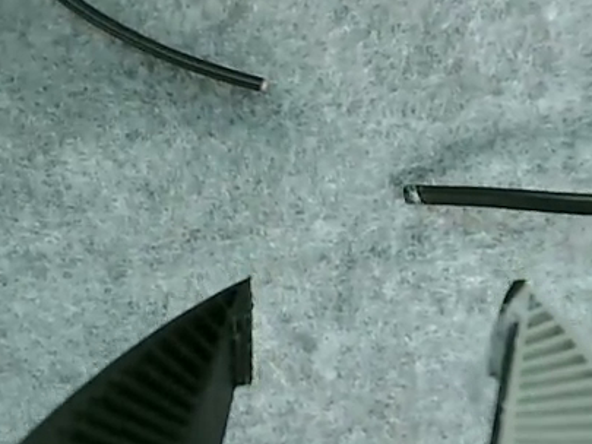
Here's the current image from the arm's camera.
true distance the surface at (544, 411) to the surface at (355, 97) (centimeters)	9.0
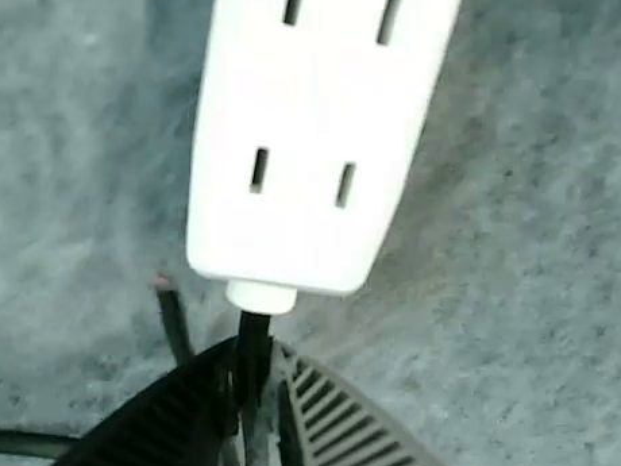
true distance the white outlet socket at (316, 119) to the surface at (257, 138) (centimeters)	0.9
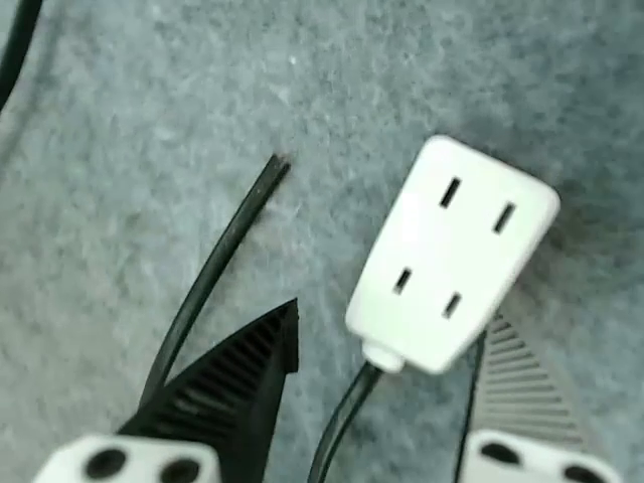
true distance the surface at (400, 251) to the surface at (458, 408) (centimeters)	6.0
